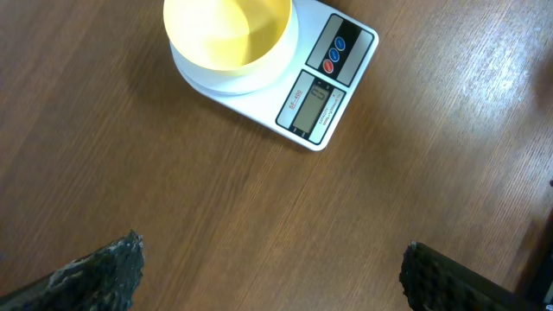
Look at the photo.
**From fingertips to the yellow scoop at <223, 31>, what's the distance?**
26.9 cm

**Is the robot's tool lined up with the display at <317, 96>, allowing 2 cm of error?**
No

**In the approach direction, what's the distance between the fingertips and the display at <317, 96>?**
23.6 cm

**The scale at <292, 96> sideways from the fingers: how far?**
1.7 cm to the right

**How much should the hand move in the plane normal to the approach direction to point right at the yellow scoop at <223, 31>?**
5.7 cm to the left; 6.0 cm up

